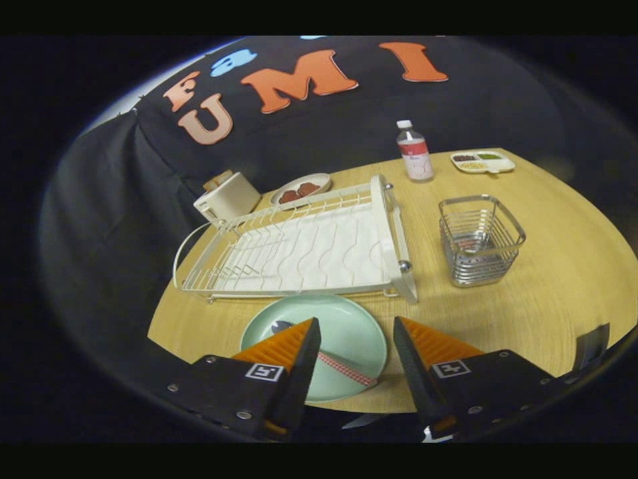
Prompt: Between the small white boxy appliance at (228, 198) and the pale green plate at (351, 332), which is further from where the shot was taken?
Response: the small white boxy appliance

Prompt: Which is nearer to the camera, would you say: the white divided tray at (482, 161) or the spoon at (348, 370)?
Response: the spoon

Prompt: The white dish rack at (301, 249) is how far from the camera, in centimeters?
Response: 43 centimeters

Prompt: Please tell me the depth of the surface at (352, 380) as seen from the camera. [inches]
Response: 7 inches

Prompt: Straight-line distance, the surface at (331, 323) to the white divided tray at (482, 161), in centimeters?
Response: 54 centimeters

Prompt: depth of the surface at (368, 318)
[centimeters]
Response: 24 centimeters

